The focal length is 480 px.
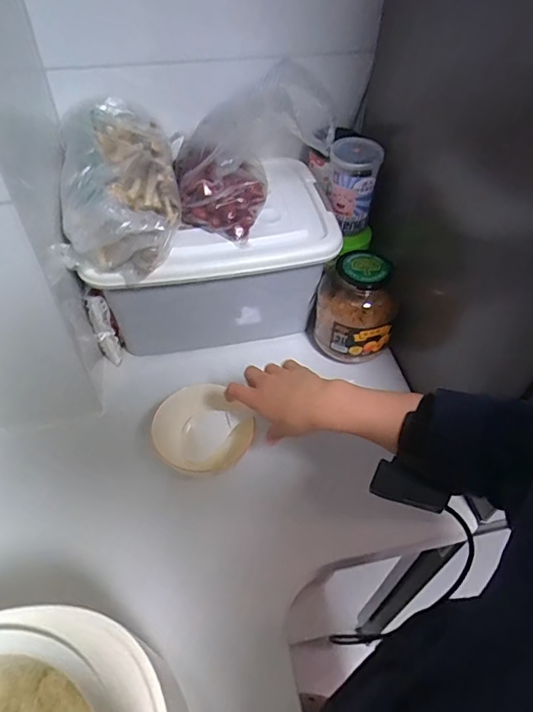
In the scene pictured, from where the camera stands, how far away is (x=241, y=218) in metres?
0.677

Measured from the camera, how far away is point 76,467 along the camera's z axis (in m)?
0.692

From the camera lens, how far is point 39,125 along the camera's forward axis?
2.372ft

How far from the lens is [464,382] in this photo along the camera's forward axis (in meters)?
0.819

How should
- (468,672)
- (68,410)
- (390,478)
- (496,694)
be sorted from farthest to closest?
1. (68,410)
2. (390,478)
3. (468,672)
4. (496,694)

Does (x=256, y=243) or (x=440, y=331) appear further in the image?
(x=440, y=331)

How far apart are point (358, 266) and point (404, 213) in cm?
14.5

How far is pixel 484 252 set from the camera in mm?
770

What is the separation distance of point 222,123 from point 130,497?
51.5cm

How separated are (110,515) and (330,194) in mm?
574

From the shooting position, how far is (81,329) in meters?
0.740

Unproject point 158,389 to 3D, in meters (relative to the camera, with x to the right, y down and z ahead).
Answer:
(-0.184, 0.057, 0.831)

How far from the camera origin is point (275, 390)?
548mm

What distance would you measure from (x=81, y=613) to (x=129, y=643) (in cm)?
4.6

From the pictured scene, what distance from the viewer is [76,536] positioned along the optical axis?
651 mm

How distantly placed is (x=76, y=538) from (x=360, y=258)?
56.2 cm

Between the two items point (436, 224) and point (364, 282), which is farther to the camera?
point (436, 224)

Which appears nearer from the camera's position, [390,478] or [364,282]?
[390,478]

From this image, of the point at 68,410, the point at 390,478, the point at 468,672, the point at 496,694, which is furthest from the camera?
the point at 68,410

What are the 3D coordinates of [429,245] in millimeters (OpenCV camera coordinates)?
(265, -179, 788)

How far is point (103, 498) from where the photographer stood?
2.212ft

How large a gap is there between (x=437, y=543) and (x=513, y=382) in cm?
31.5

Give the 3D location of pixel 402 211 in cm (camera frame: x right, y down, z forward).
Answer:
(21.9, -23.2, 78.1)
